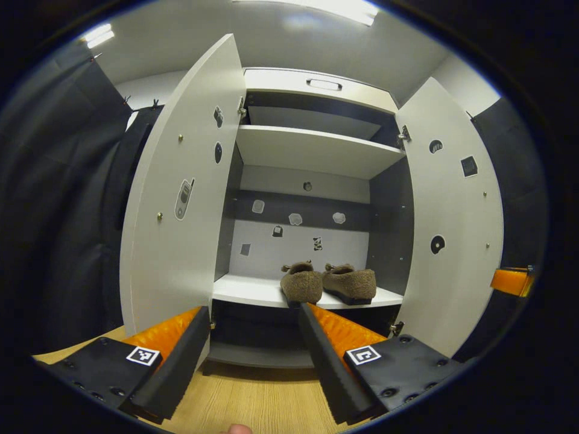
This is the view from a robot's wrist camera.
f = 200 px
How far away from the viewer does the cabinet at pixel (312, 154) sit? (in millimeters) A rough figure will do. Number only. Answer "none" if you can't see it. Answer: 583
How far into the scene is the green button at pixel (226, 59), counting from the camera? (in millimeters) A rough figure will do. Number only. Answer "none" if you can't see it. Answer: none
